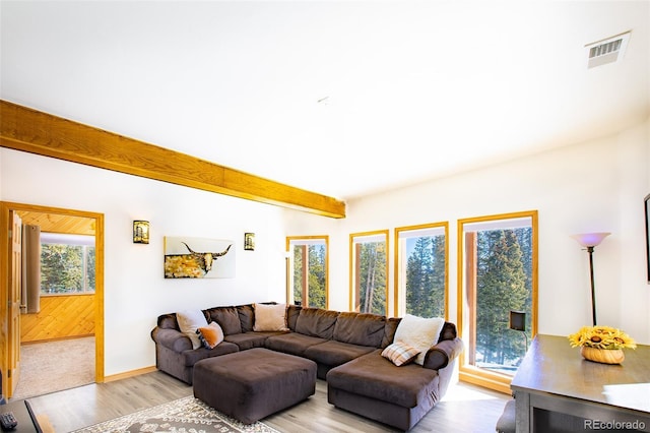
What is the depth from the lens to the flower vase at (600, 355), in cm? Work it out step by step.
Edges: (581, 353), (624, 357)
Actual size across the line of sight ≈ 26.7 cm
Apparent size = sqrt((624 - 581)^2 + (357 - 353)^2) = 43 px
Focal length ≈ 350 px
Depth = focal length * actual size / apparent size = 350 * 26.7 / 43 = 217.3 cm
